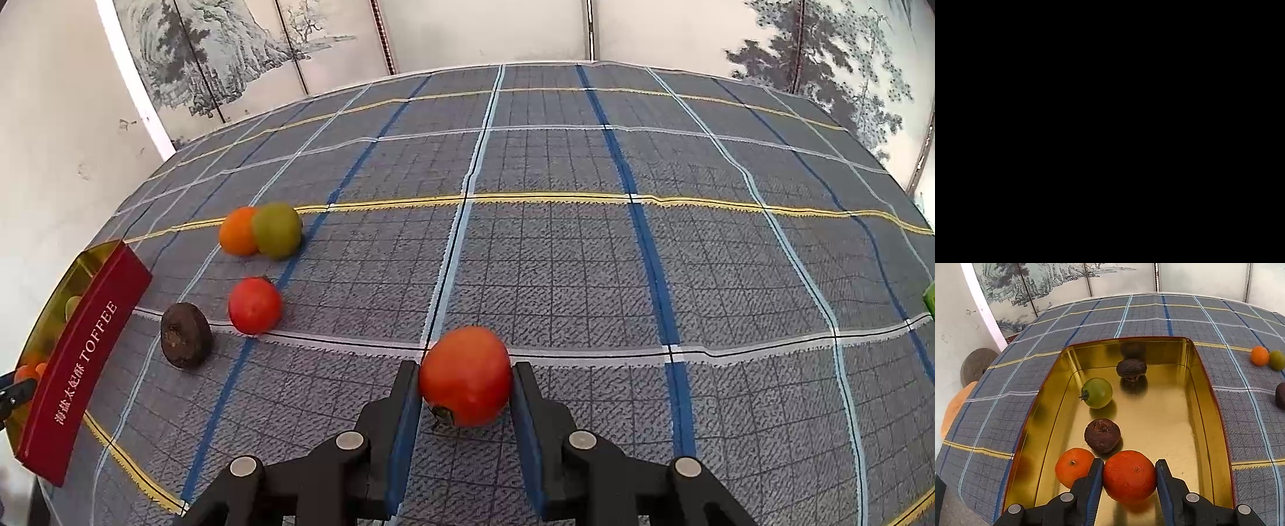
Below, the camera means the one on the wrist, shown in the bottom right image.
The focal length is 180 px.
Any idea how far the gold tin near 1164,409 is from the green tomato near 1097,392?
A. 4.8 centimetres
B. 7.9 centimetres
B

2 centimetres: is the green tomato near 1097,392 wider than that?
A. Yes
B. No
A

